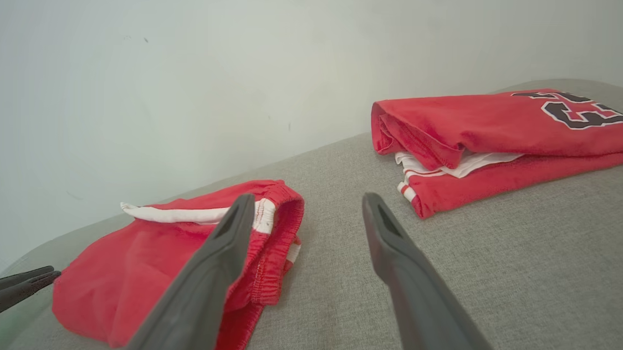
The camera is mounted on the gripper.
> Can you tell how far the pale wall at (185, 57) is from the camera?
The pale wall at (185, 57) sits about 47.4 centimetres away.
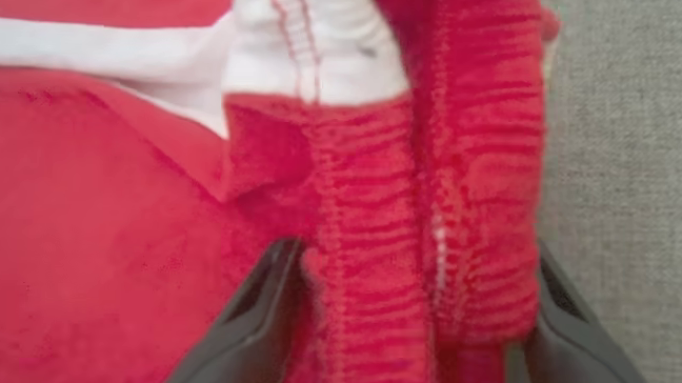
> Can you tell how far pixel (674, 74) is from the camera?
Pixel (674, 74) sits about 11.8 centimetres away.
